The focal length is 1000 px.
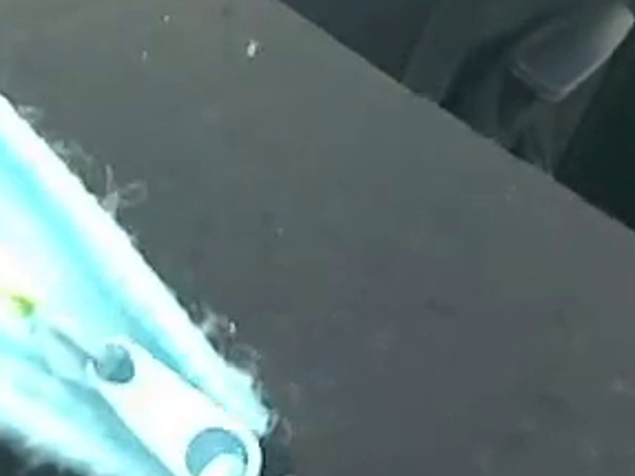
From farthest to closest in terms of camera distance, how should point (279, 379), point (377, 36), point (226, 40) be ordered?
point (377, 36)
point (226, 40)
point (279, 379)

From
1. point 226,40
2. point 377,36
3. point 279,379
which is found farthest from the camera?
point 377,36

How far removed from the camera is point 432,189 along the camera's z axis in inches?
16.62

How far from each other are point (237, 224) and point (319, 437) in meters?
0.094

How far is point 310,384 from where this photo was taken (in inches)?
12.78

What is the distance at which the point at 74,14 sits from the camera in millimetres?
430

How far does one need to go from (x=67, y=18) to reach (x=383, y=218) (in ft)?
0.512

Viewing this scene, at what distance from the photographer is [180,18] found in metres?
0.454

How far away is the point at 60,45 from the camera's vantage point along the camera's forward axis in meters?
0.412

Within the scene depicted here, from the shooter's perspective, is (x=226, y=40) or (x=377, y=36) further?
(x=377, y=36)

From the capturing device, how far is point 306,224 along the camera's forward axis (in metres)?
0.381

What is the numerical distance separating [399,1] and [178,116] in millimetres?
360

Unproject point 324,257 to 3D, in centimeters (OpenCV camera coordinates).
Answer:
(0.2, 0.7, 37.0)

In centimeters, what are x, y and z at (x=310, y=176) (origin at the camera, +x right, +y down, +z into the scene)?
(-0.3, -2.4, 40.2)

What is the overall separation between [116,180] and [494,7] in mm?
446

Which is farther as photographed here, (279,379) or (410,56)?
(410,56)

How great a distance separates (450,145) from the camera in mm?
450

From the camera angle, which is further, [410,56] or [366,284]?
[410,56]

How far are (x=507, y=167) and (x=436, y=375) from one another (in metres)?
0.139

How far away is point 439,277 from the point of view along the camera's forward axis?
382 millimetres

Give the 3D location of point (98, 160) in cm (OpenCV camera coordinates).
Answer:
(-8.0, -2.8, 37.0)

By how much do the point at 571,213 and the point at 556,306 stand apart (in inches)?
2.50

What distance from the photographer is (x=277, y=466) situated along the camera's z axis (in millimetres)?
298
